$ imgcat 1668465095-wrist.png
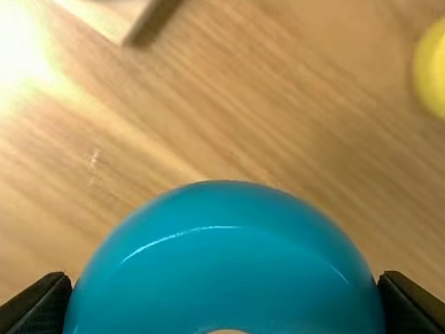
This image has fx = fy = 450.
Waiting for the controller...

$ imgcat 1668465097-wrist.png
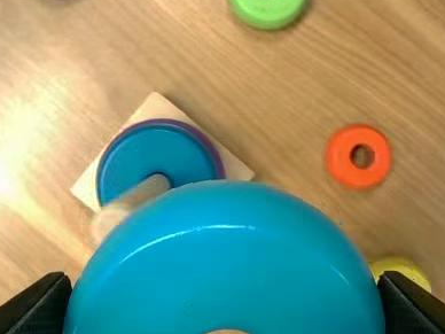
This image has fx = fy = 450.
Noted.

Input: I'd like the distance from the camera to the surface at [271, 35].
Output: 303 millimetres
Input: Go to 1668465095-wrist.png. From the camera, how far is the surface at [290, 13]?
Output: 193 millimetres
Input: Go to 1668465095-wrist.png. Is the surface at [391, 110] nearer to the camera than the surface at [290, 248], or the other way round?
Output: the surface at [290, 248]
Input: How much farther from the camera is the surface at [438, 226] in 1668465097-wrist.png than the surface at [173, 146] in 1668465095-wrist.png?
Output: 108 millimetres
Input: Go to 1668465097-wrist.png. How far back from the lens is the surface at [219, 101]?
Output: 303 millimetres
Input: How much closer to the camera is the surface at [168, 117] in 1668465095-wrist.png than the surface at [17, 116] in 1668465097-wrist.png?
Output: 93 millimetres
